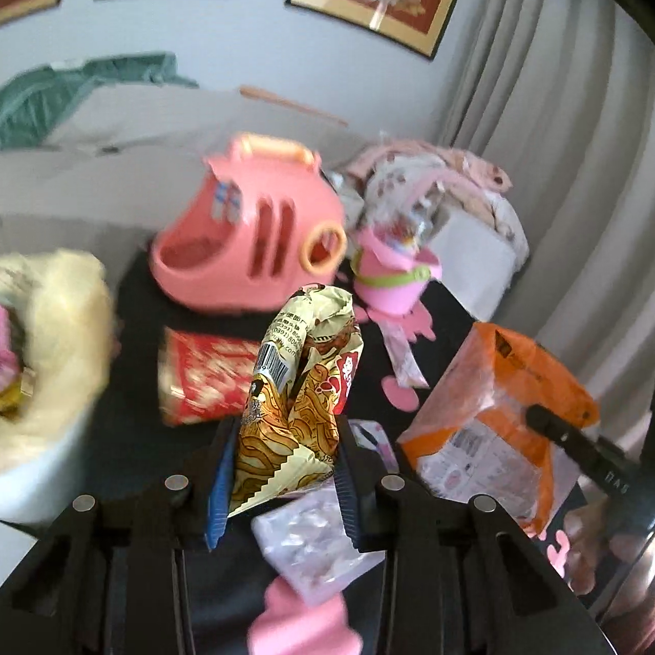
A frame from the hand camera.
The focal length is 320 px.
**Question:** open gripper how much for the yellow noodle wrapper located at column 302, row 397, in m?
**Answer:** 0.036 metres.

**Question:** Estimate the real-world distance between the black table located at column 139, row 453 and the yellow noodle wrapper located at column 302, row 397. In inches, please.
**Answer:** 5.6 inches.

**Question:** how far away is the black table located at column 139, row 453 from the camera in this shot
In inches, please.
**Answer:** 7.6 inches.

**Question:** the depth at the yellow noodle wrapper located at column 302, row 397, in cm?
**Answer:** 12.3 centimetres.

